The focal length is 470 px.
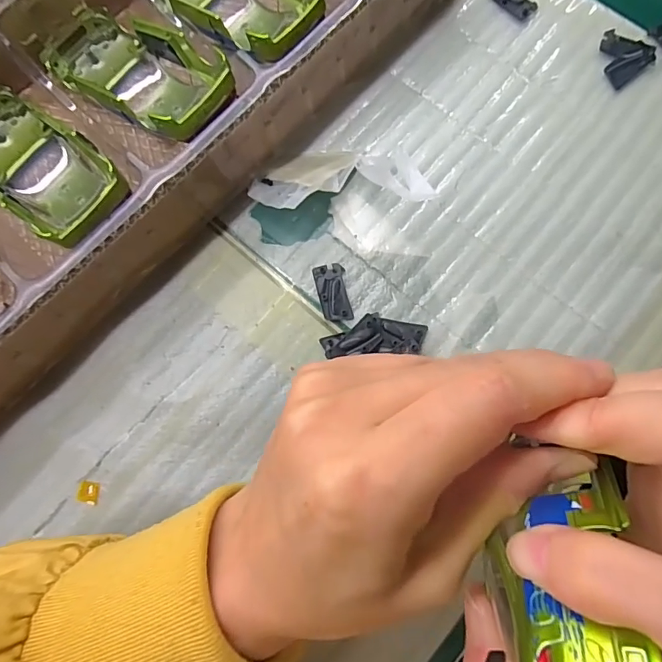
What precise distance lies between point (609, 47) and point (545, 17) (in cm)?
4.6

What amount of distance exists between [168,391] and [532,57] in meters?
0.306

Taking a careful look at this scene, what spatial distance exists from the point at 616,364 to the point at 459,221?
0.392 ft

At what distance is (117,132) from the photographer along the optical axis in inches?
11.51

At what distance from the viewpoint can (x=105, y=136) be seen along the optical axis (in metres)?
0.288

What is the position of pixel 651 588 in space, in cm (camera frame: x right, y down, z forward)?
(5.6, 4.4, 8.2)

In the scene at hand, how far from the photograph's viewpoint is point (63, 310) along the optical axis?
0.799ft

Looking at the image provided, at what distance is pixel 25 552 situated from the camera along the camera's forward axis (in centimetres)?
18.5

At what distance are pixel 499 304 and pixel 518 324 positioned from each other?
0.015 m

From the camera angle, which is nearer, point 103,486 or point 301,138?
point 103,486

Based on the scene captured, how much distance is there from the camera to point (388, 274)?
27.2 cm

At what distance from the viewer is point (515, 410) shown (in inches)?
4.15

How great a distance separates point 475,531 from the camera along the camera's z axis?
11.9cm

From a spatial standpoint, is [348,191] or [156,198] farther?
[348,191]

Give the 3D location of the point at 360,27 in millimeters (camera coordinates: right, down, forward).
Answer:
(17, -174, 260)

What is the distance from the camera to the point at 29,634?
0.526 feet

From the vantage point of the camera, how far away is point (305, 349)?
0.270 metres

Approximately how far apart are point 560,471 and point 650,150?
25.7 centimetres

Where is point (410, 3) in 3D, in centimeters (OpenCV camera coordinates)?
(4.9, -20.0, 27.3)

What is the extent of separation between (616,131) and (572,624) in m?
0.294
